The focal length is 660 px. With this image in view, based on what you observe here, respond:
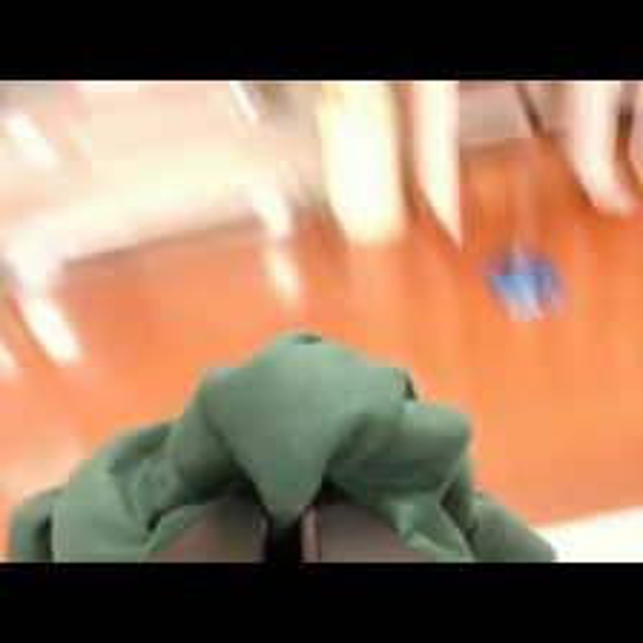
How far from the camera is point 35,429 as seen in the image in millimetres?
808

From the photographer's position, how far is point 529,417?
0.740 meters

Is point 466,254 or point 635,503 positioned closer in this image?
point 635,503

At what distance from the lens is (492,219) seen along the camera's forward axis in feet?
3.107

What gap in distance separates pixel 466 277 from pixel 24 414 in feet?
2.037

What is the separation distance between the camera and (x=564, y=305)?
86.7 cm

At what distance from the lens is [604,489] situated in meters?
0.665

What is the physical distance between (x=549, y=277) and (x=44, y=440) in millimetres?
695

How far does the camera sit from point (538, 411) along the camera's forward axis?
29.34 inches

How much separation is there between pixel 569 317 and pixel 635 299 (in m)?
0.090

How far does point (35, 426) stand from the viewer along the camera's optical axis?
2.666 ft

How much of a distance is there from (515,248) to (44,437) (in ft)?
2.257

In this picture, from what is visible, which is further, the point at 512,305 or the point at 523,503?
the point at 512,305

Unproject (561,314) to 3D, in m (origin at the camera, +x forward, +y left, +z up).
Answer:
(0.854, -0.366, 0.057)

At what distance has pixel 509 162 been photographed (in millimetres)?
924

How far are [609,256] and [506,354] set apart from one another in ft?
0.773

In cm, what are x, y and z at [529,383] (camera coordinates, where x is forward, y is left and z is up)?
(77.6, -29.6, -3.0)

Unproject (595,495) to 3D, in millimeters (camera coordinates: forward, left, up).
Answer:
(661, -317, -137)

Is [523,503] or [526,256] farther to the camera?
[526,256]

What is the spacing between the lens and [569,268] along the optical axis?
90.6 centimetres

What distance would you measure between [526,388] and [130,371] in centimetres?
49.4
